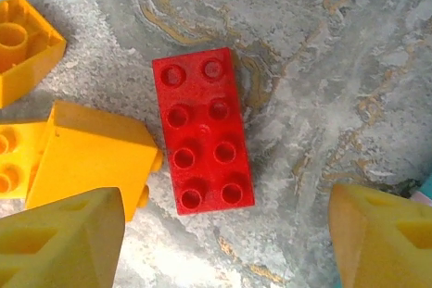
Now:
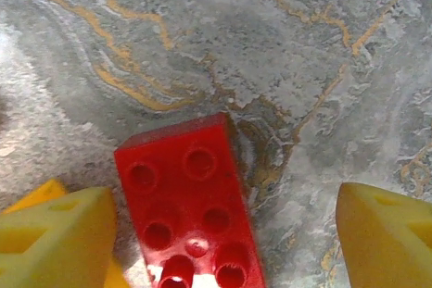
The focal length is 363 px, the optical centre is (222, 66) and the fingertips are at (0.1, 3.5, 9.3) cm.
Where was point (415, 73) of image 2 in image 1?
[375, 32]
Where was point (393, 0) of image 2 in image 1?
out of view
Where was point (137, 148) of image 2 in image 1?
[169, 57]
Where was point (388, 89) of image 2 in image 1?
[354, 42]
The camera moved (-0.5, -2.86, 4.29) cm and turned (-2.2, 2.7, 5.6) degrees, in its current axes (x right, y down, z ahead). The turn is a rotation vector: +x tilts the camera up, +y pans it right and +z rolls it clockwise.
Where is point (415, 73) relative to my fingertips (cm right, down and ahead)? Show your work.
Match in image 1: (375, 32)
Lens distortion: small
With the camera's turn undone = (375, 32) rotated by (2.2, -2.7, -5.6) degrees = (351, 5)
Parallax in y = 5 - 73 = -68 px
Pixels from centre = 5 - 66 = -61 px
Depth = (focal length × move down - pixels from centre × move ahead) / parallax = (363 × (-2.86) - (-61) × 4.29) / (-68) = (-1038.18 - (-261.69)) / (-68) = -776.49 / (-68) = 11.4 cm
Right of the camera = (x - centre x) × depth / focal length = (415 - 222) × 11.4 / 363 = 6.1 cm
Down from the camera = (y - centre y) × depth / focal length = (73 - 66) × 11.4 / 363 = 0.2 cm
From the fingertips = (right, down, depth) - fingertips = (6.1, 0.2, 11.4) - (0.1, 3.5, 9.3) = (6.0, -3.3, 2.1) cm
Between the fingers? no
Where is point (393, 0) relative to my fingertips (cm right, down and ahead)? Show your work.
Match in image 1: out of view, so can't triangulate
Depth ≈ 11.3 cm
Right of the camera = (x - centre x) × depth / focal length = (393 - 222) × 11.3 / 363 = 5.3 cm
Down from the camera = (y - centre y) × depth / focal length = (0 - 66) × 11.3 / 363 = -2.1 cm
From the fingertips = (right, down, depth) - fingertips = (5.3, -2.1, 11.3) - (0.1, 3.5, 9.3) = (5.2, -5.6, 2.0) cm
Between the fingers? no
